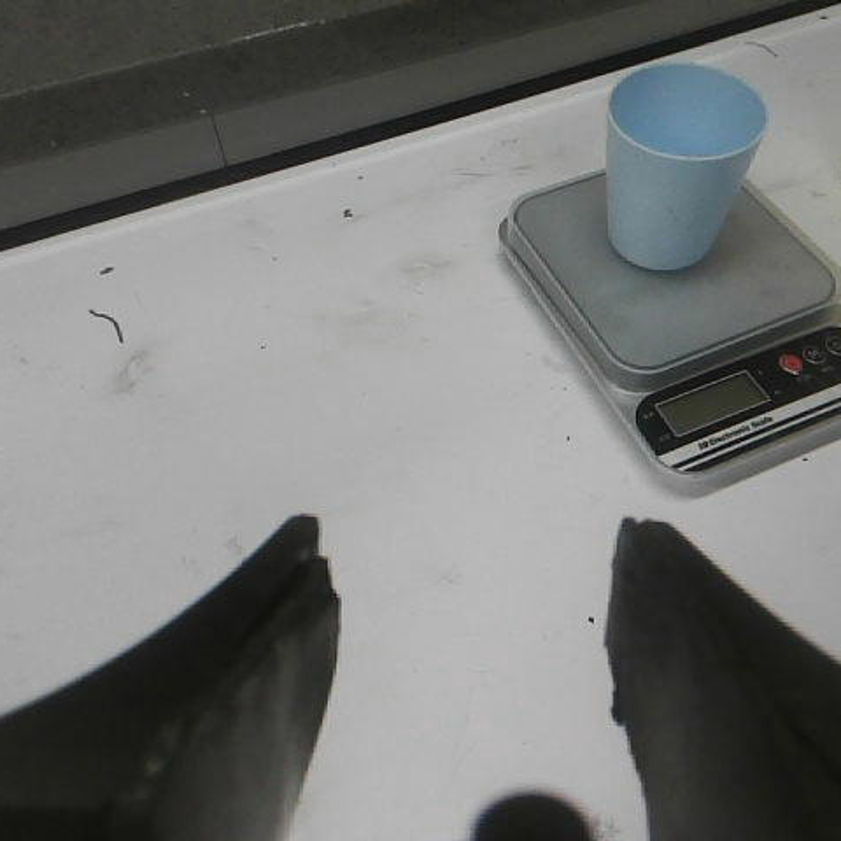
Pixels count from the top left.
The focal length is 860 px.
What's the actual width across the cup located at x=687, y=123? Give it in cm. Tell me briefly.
Looks like 6.6 centimetres.
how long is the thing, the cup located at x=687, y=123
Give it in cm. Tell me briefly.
Around 9.9 centimetres long.
